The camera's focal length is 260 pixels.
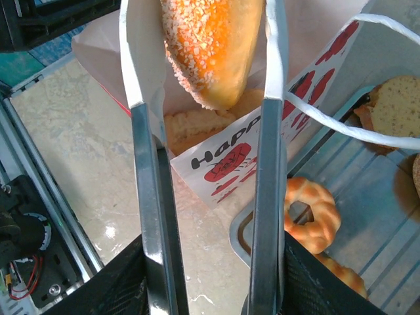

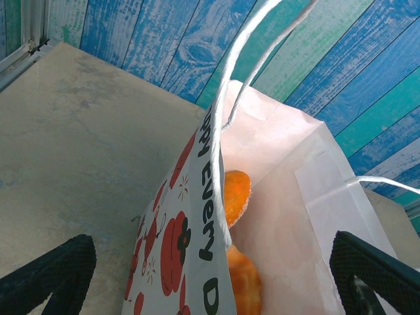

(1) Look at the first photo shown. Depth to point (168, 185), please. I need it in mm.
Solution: 87mm
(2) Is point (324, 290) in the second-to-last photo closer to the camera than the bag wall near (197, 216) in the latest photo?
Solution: Yep
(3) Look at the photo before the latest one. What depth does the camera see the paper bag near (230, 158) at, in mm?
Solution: 193mm
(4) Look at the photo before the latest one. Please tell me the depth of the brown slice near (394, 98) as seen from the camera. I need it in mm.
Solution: 379mm
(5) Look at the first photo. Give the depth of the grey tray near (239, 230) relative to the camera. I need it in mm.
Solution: 373mm
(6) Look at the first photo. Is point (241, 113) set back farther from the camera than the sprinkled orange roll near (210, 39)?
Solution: Yep
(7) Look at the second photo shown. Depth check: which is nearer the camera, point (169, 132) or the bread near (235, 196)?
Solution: The bread near (235, 196)
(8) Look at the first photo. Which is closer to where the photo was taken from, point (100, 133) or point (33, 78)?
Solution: Point (100, 133)
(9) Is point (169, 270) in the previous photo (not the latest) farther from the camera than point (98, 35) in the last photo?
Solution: Nope
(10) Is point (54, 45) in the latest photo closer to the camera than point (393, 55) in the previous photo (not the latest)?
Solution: Nope
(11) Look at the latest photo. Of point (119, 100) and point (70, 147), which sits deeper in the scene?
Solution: Point (119, 100)
